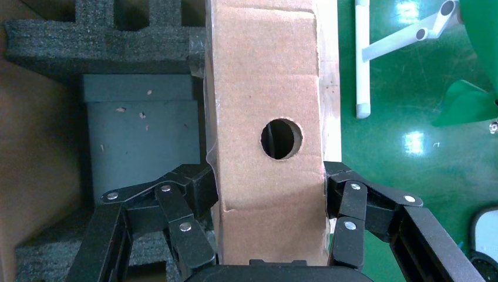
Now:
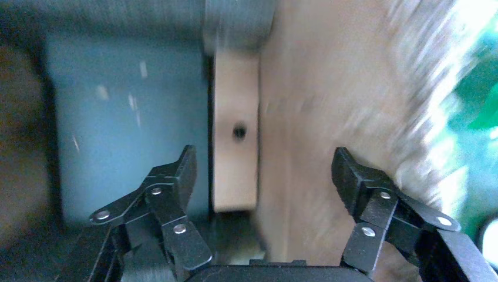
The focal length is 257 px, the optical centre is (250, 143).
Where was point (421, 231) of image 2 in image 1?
on the gripper
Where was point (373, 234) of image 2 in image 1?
on the gripper
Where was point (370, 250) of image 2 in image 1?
on the gripper
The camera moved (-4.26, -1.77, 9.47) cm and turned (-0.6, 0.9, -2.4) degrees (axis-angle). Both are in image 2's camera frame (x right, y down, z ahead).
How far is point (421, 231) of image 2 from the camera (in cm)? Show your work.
In image 1: it moves with the camera, so can't triangulate
Estimated depth ≈ 9.5 cm
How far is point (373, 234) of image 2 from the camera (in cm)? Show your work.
In image 1: it moves with the camera, so can't triangulate
Estimated depth ≈ 8.5 cm
